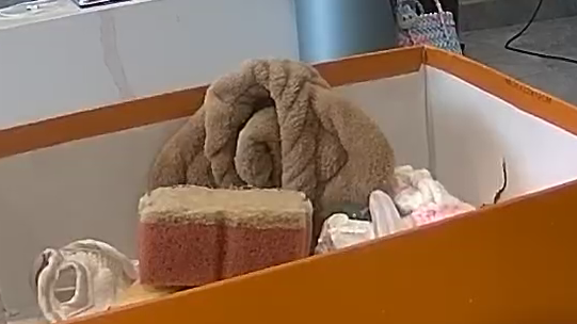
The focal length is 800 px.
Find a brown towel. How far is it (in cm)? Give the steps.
Position in the image: (269, 126)
Edges: (192, 117), (393, 170)
Size in pixels = sqrt((393 - 192)^2 + (170 - 117)^2) = 208 px
True size: about 11.3 cm
Depth = focal length * true size / size in pixels = 800 * 11.3 / 208 = 43.5 cm
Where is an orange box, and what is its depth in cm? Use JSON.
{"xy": [571, 245], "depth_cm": 28.2}
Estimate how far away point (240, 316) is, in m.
0.250
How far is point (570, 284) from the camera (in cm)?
28.8
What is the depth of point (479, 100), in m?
0.433
